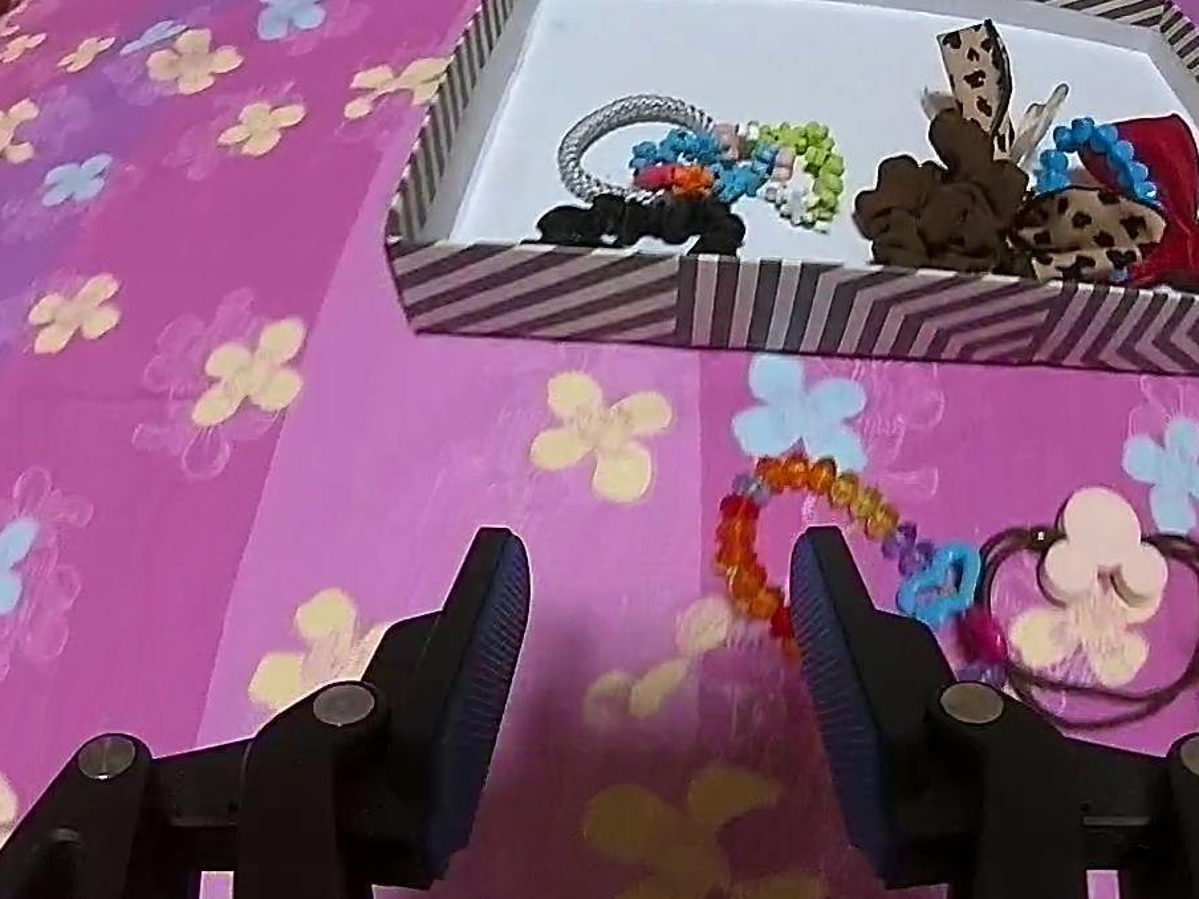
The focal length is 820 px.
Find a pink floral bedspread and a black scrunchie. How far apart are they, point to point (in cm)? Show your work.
Pink floral bedspread: pixel (120, 452), depth ≈ 20.0 cm
Black scrunchie: pixel (621, 219), depth ≈ 24.9 cm
Difference in the image plane ≈ 16.2 cm
Depth difference = 24.9 − 20.0 = 4.9 cm
Total distance = √(difference in the image plane² + depth difference²) = √(16.2² + 4.9²) = 16.9 cm
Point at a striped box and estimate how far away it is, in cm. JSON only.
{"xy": [459, 291], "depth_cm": 21.3}
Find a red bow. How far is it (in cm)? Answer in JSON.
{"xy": [1189, 255], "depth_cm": 23.5}
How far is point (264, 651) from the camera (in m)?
0.167
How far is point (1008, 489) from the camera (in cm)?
20.0
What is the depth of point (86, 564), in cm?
17.6
